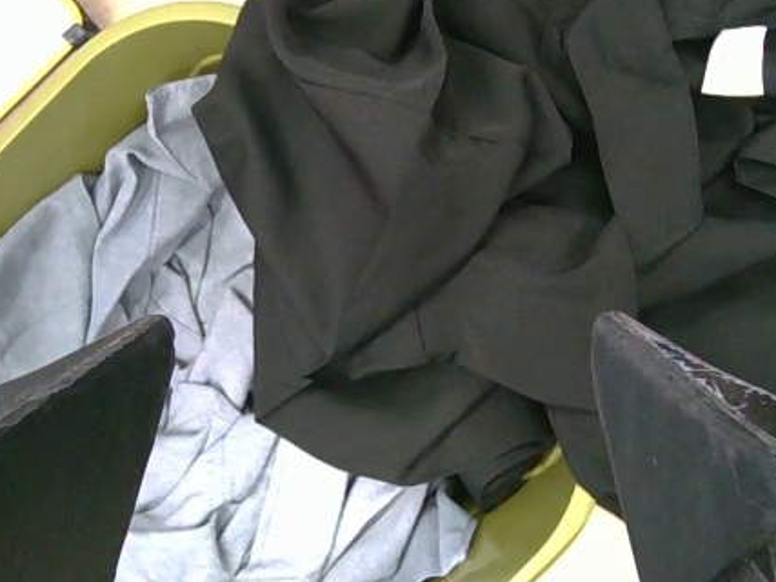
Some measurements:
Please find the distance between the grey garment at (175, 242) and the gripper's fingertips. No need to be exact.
about 10 in
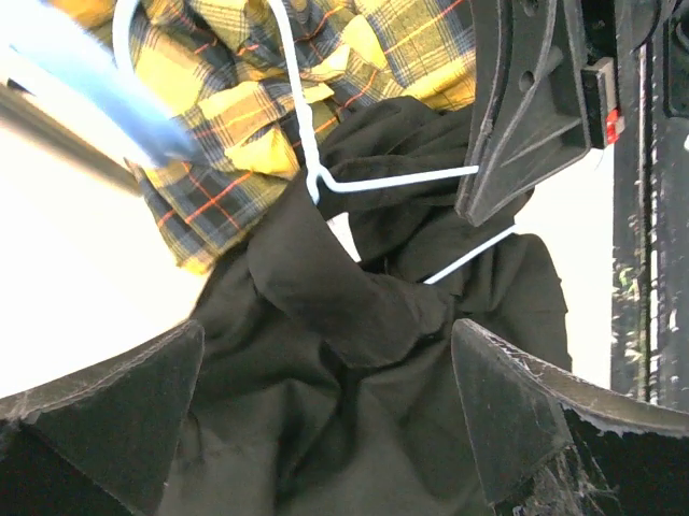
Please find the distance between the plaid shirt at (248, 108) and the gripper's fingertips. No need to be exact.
about 10 in
